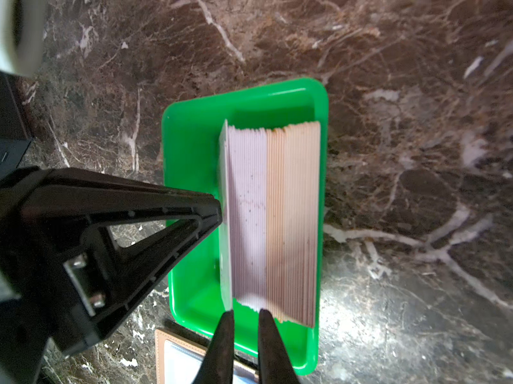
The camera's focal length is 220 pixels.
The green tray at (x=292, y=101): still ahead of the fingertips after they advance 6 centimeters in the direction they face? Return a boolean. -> false
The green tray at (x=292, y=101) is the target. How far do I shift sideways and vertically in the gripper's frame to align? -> right by 2.3 centimeters, up by 8.0 centimeters
